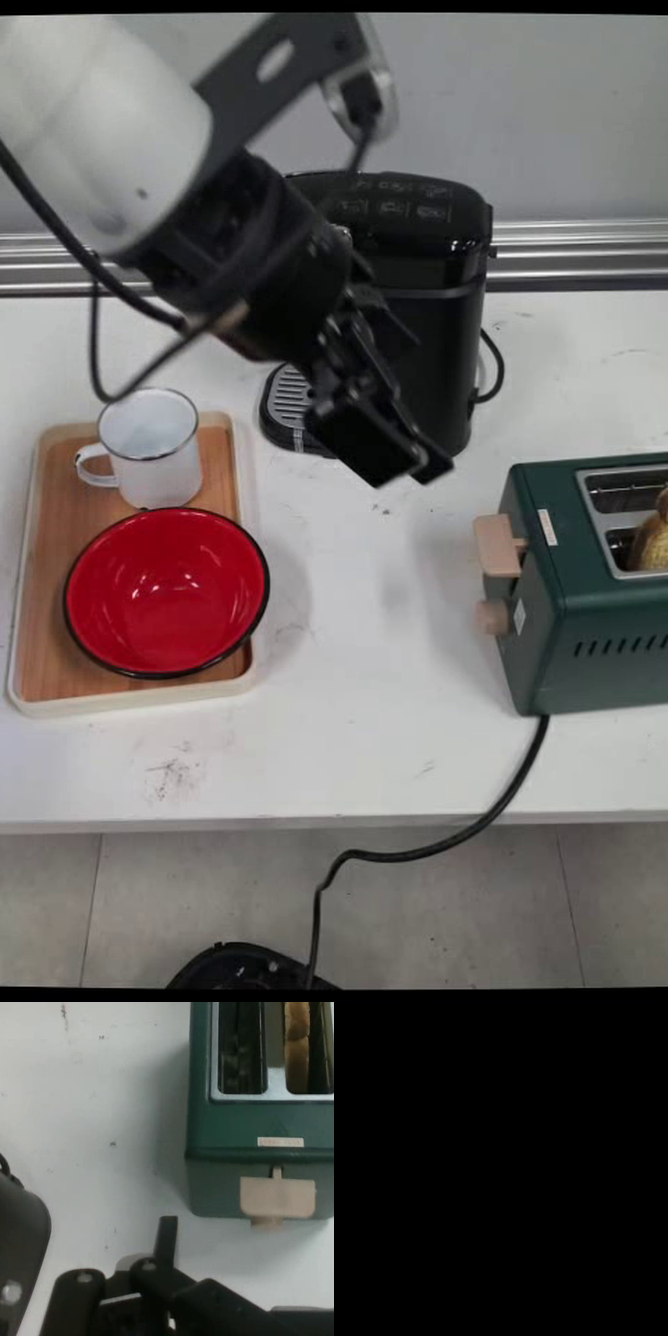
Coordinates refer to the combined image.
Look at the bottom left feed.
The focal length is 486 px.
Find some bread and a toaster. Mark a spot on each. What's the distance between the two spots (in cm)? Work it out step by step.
Bread: pixel (295, 1010), depth ≈ 31.8 cm
Toaster: pixel (277, 1123), depth ≈ 33.2 cm
Difference across the image ≈ 7.3 cm
Depth difference = 33.2 − 31.8 = 1.4 cm
Distance = √(difference across the image² + depth difference²) = √(7.3² + 1.4²) = 7.4 cm
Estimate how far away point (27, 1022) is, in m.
0.577
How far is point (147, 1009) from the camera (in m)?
0.580
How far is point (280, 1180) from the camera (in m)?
0.331
